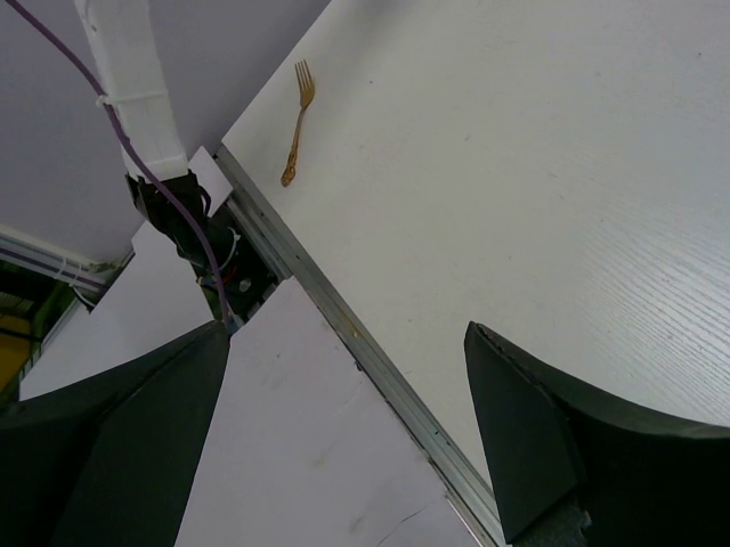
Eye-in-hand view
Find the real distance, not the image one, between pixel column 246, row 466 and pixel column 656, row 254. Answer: 0.403 meters
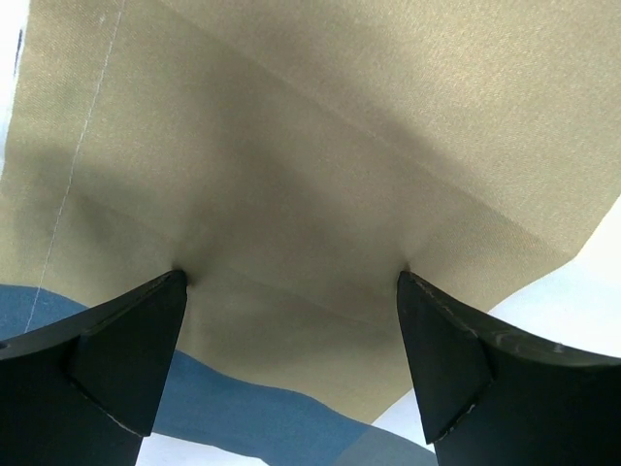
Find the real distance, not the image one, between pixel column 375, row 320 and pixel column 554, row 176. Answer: 0.083 meters
